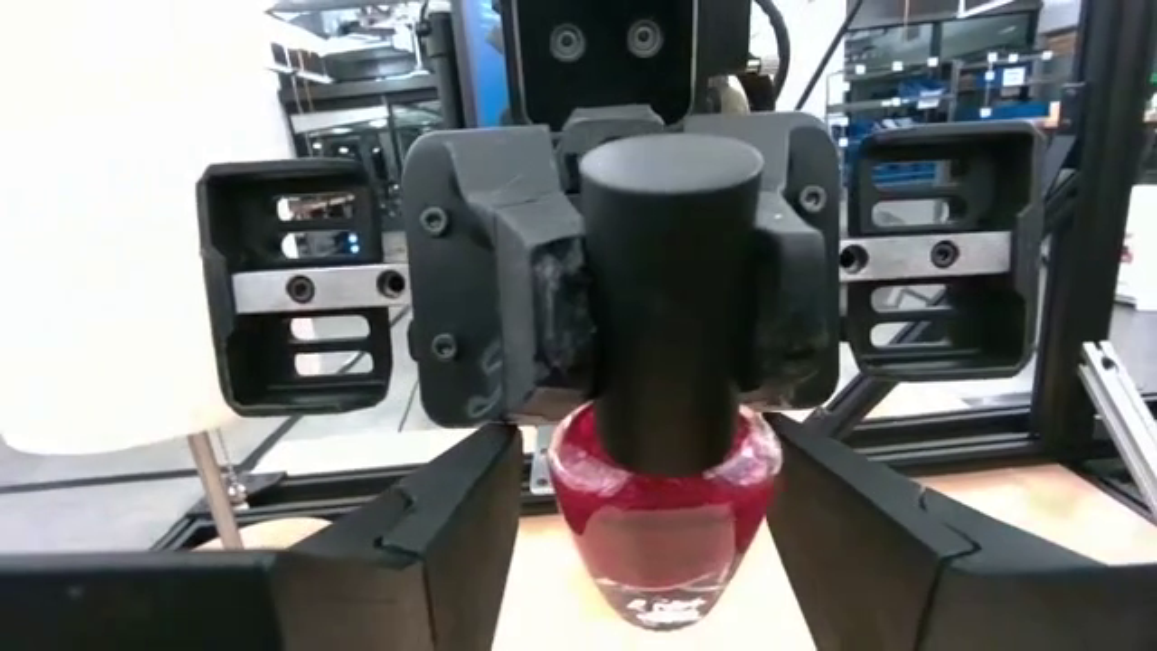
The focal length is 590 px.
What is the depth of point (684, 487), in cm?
6.2
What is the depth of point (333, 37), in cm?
449.5
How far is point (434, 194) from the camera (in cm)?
11.5
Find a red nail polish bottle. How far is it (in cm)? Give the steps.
Pixel: (664, 516)
Edge pixels: (563, 514), (764, 519)
Span in pixels = √((764 - 563)² + (519 - 514)²) = 201 px
Physical span ≈ 2.3 cm
Distance = focal length · physical span / span in pixels = 590 · 2.3 / 201 = 6.8 cm
